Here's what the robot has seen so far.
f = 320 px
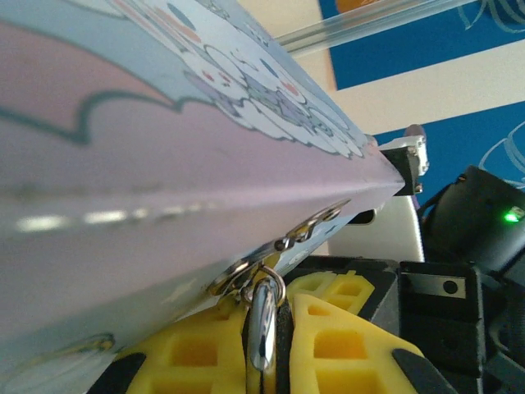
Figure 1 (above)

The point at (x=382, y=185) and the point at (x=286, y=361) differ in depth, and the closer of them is the point at (x=286, y=361).
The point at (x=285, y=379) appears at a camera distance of 6.3 centimetres.
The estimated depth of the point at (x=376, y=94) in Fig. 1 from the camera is 65.5 centimetres.
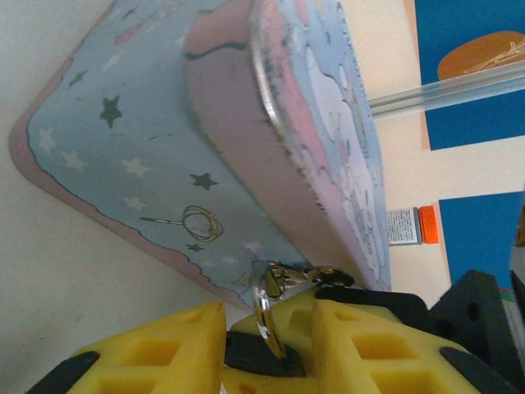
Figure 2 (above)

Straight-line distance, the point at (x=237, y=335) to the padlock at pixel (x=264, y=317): 1.3 centimetres.
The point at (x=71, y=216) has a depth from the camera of 9.8 centimetres.
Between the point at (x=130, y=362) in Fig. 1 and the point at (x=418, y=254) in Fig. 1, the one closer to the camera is the point at (x=130, y=362) in Fig. 1.
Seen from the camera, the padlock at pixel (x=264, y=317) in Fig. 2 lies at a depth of 10.5 centimetres.
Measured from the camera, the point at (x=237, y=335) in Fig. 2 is 10.9 centimetres away.
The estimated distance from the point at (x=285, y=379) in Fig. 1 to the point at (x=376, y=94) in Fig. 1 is 67.8 centimetres.
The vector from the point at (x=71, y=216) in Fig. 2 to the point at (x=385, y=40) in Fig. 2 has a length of 62.5 centimetres.
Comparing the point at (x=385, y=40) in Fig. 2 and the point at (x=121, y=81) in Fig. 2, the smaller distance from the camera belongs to the point at (x=121, y=81) in Fig. 2.
